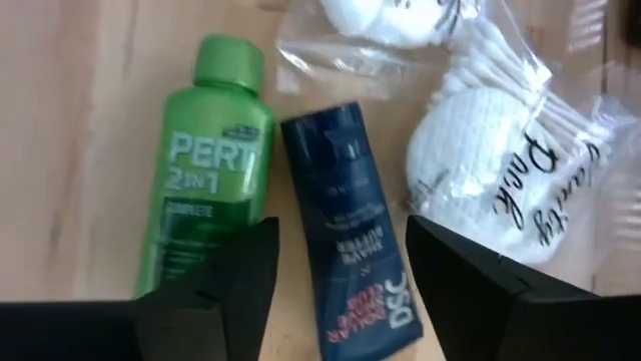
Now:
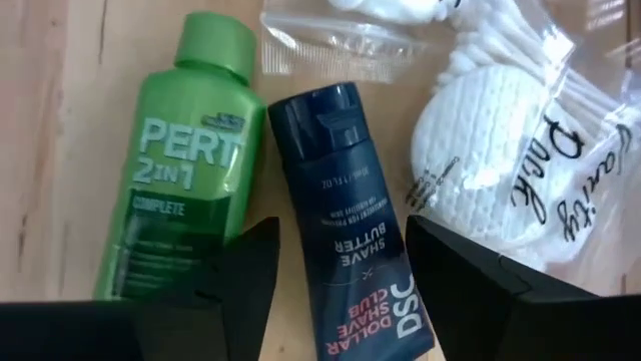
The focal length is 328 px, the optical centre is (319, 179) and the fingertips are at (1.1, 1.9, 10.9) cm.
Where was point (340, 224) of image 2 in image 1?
[342, 226]
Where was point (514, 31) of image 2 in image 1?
[500, 57]
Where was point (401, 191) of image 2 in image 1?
[396, 196]
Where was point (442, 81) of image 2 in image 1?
[435, 100]
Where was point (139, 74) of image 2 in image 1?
[161, 88]
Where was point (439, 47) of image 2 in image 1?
[433, 68]
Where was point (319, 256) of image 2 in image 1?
[322, 254]
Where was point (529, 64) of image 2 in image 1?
[512, 87]
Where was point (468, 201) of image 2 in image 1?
[455, 208]
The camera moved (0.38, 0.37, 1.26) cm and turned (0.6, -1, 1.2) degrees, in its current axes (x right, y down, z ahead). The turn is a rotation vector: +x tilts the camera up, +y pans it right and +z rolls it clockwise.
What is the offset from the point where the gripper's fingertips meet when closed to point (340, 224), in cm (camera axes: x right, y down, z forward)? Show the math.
In image 1: (342, 226)
Lens distortion: small
Without the rotation = (342, 226) rotated by (-0.6, 1, -1.2) degrees = (349, 229)
Shift in x = 349 - 340 = 9 px, too small to triangulate
Depth by eye ≈ 9.4 cm
Right of the camera = (x - centre x) * depth / focal length = (340 - 319) * 9.4 / 328 = 0.6 cm
Down from the camera = (y - centre y) * depth / focal length = (224 - 179) * 9.4 / 328 = 1.3 cm
Offset = (right, down, depth) - fingertips = (0.6, 1.3, 9.4) - (1.1, 1.9, 10.9) = (-0.5, -0.6, -1.5) cm
Is that point where the fingertips would close? maybe
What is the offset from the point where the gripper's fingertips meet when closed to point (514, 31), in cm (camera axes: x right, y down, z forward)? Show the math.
In image 1: (500, 57)
Lens distortion: small
Without the rotation = (500, 57) rotated by (-0.6, 1, -1.2) degrees = (504, 56)
Shift in y = 56 - 31 = 25 px
Pixels from centre = 56 - 179 = -123 px
Depth = (focal length * move down - pixels from centre * move ahead) / shift = (328 * 0.37 - (-123) * 1.26) / 25 = (121.36 - (-154.98)) / 25 = 276.34 / 25 = 11.1 cm
Right of the camera ≈ 6.8 cm
Down from the camera ≈ -5.0 cm
Offset = (right, down, depth) - fingertips = (6.8, -5.0, 11.1) - (1.1, 1.9, 10.9) = (5.7, -6.9, 0.2) cm
Is that point where the fingertips would close? no
